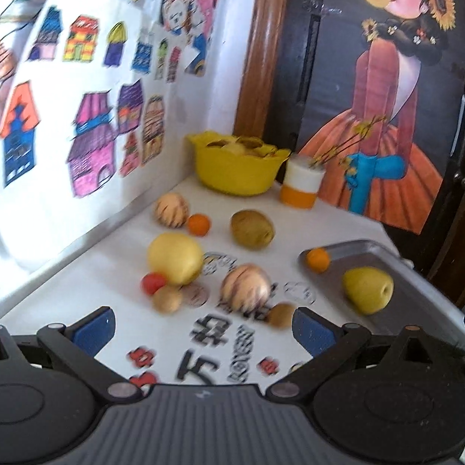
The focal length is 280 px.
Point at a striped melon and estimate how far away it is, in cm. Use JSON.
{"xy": [244, 287], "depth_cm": 25.9}
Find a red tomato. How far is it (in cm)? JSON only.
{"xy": [152, 282], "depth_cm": 26.8}
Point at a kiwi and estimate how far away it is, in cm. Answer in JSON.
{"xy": [252, 229], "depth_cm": 36.9}
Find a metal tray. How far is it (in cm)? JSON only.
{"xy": [426, 293], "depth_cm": 32.8}
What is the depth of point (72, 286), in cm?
25.0
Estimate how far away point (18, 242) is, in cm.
19.8
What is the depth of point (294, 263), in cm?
37.7
